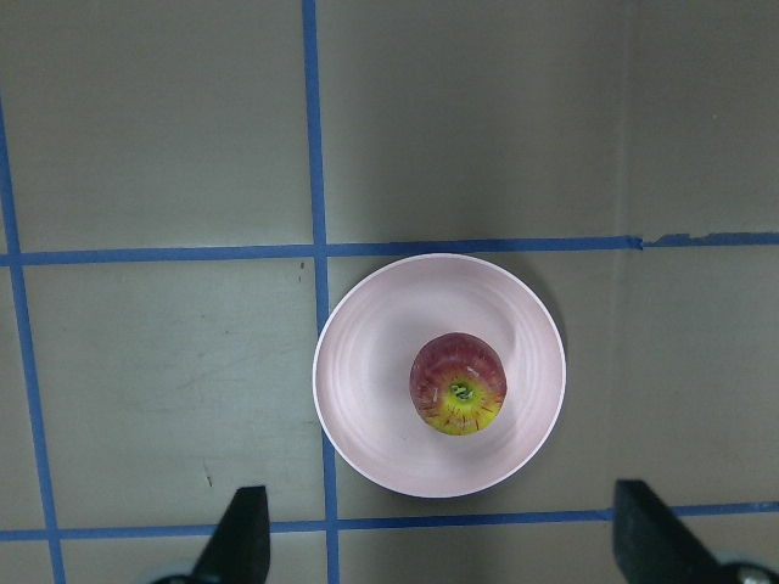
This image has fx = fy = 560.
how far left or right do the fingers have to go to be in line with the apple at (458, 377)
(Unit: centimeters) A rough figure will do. 3 to the right
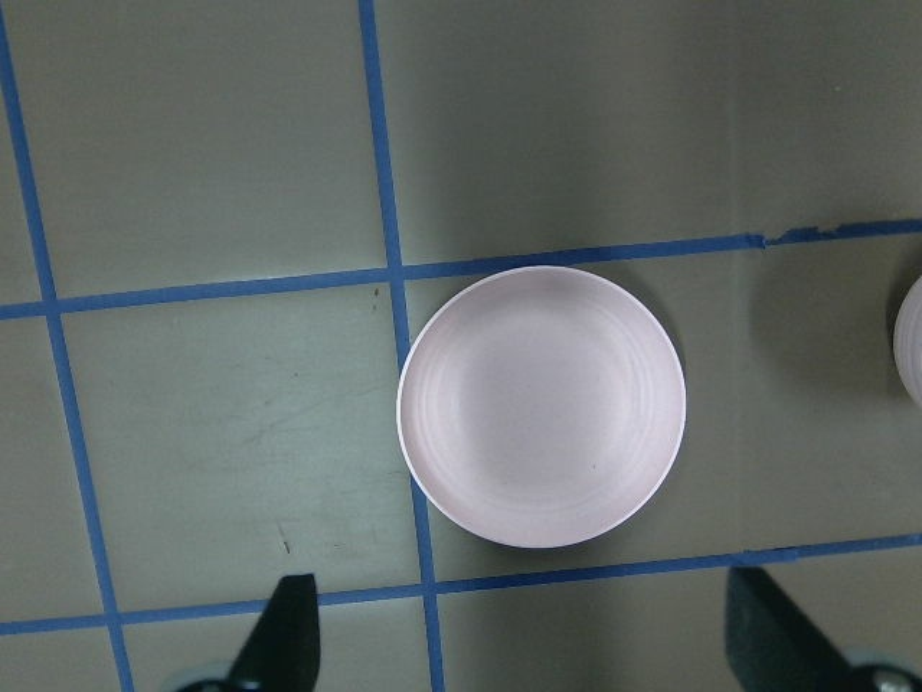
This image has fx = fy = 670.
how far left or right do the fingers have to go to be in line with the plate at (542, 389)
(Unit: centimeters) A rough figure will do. 4 to the right
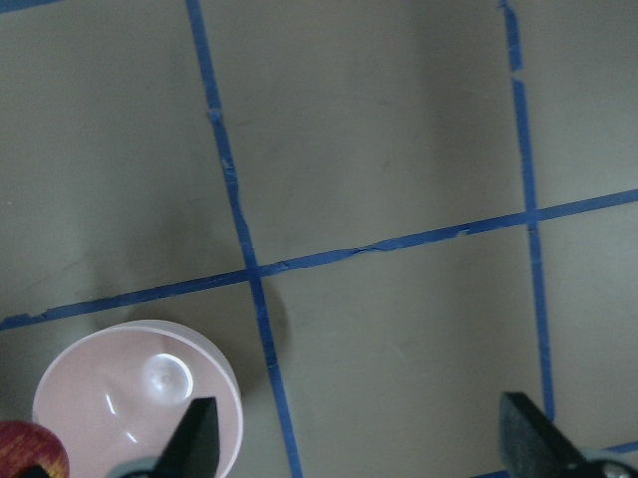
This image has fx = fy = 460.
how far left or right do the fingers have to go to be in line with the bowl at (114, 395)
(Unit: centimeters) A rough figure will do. 19 to the left
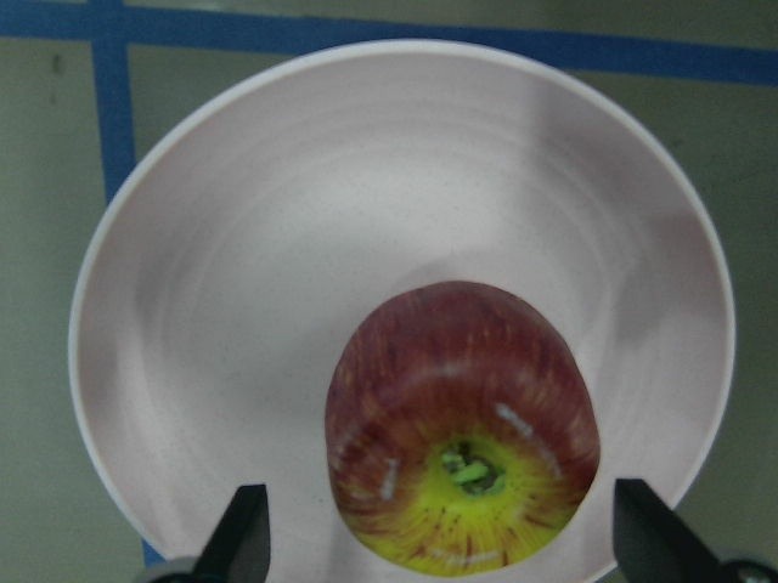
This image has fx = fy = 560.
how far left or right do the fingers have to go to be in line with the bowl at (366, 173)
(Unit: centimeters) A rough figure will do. 2 to the left
